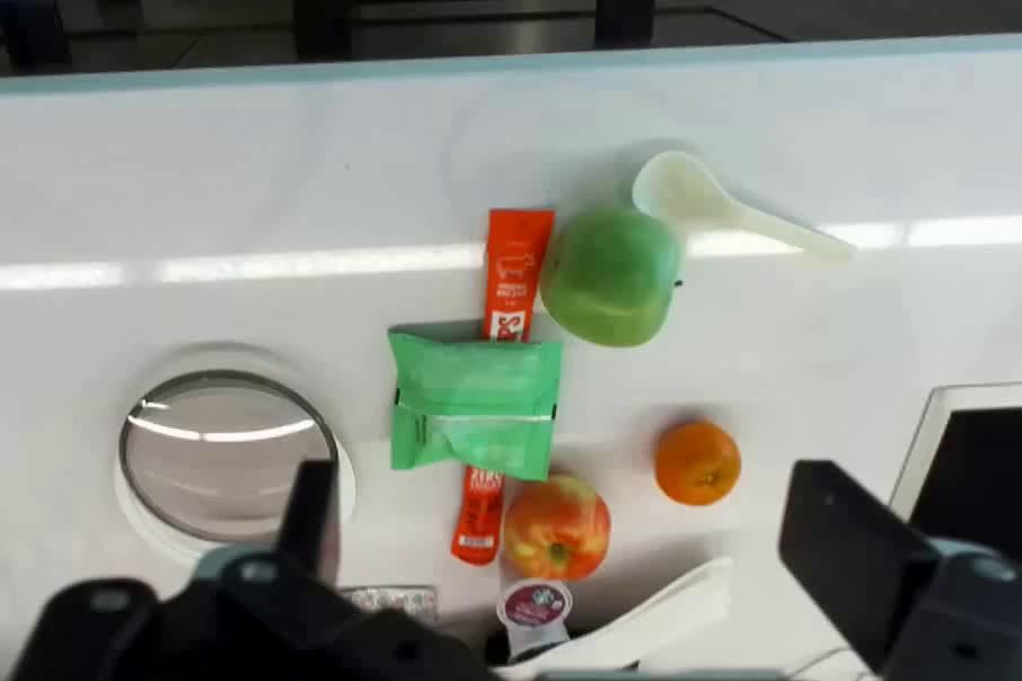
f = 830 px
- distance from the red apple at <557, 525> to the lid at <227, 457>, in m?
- 0.218 m
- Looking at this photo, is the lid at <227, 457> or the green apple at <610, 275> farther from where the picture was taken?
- the lid
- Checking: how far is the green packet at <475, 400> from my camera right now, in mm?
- 502 mm
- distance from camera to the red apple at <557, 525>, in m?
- 0.539 m
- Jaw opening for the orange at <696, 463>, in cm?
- 5.4 cm
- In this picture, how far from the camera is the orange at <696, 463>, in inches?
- 20.5 in
